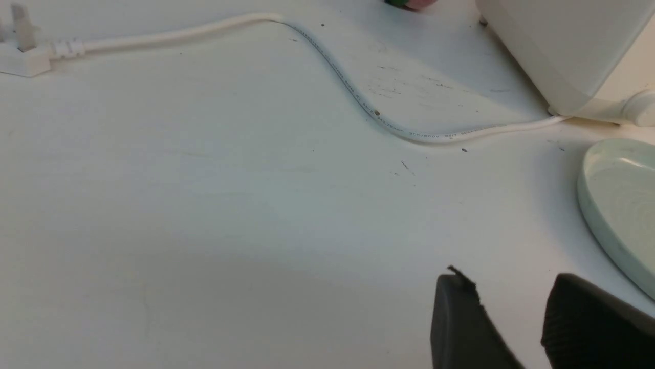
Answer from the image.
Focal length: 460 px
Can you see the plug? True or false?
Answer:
true
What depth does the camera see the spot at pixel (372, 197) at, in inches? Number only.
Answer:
11
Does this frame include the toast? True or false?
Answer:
false
